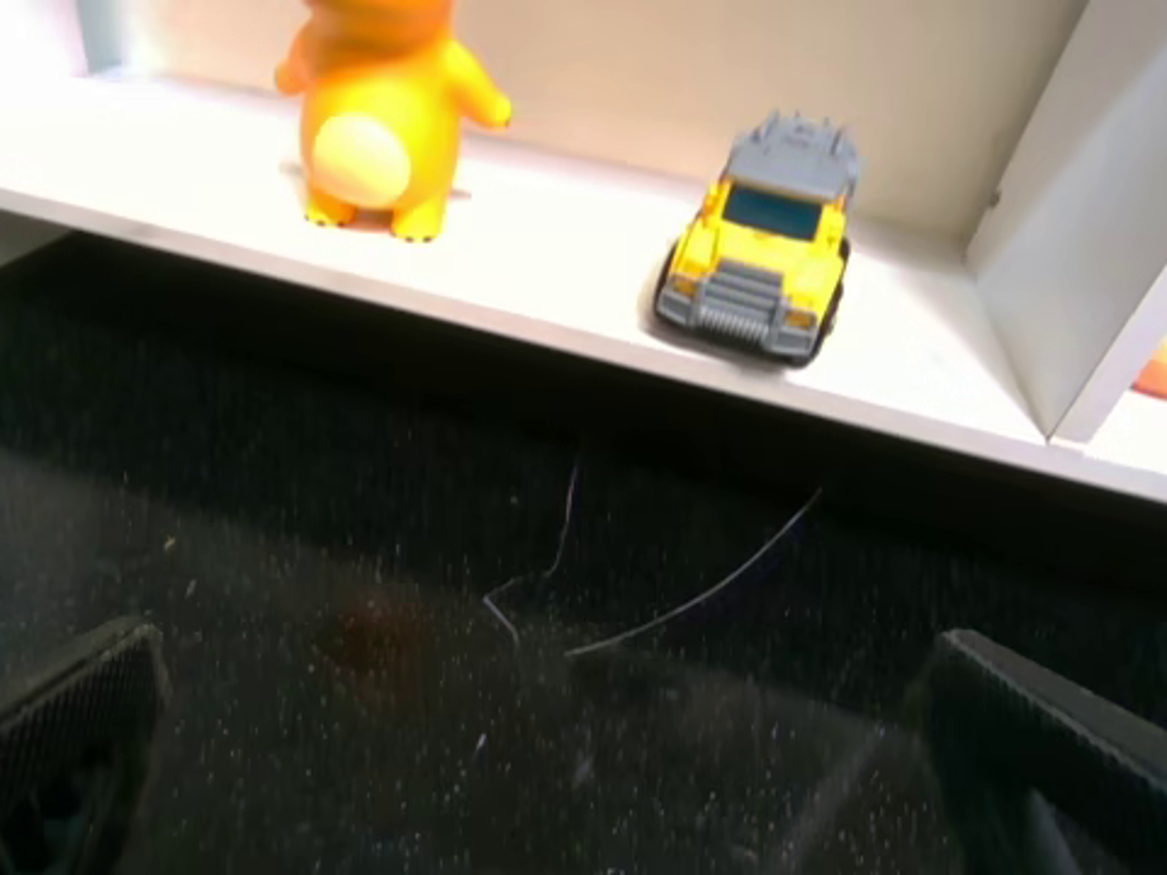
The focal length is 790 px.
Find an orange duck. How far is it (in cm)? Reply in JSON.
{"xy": [378, 110], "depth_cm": 30.1}
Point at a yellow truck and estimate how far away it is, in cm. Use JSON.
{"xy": [767, 232], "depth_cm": 27.4}
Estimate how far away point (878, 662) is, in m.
0.298
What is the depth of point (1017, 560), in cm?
34.9
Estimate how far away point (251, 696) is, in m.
0.261
